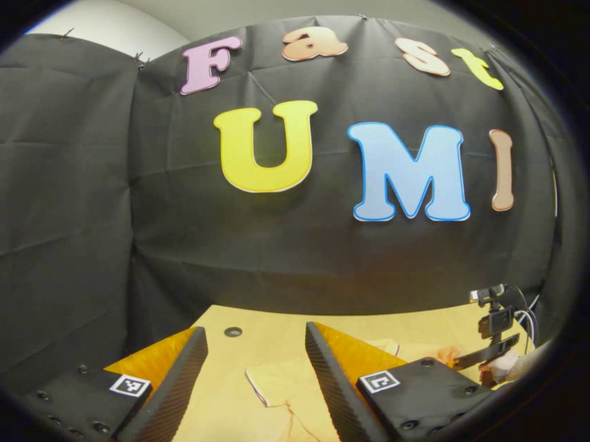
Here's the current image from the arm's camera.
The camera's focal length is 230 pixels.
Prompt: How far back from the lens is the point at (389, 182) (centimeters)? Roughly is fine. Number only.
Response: 66

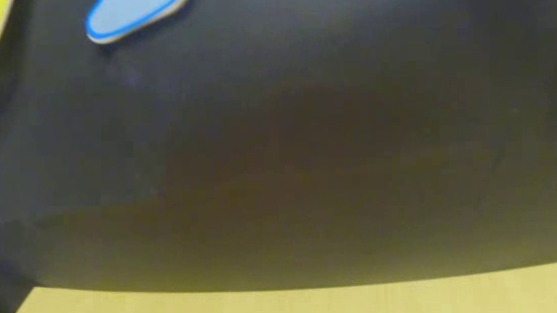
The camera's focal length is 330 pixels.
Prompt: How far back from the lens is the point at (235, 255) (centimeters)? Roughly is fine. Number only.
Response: 36

